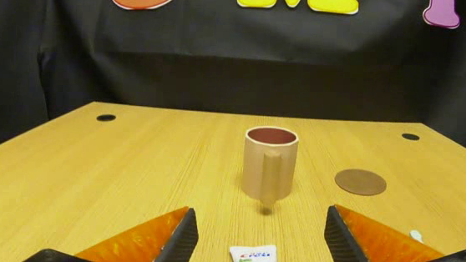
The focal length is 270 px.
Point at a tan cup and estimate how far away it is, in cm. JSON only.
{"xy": [264, 176], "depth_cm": 30.7}
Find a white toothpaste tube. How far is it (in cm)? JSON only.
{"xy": [253, 258], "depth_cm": 21.1}
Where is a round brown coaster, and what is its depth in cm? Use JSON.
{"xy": [357, 180], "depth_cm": 39.6}
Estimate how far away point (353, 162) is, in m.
0.462
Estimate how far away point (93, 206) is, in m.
0.265
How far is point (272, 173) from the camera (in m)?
0.303
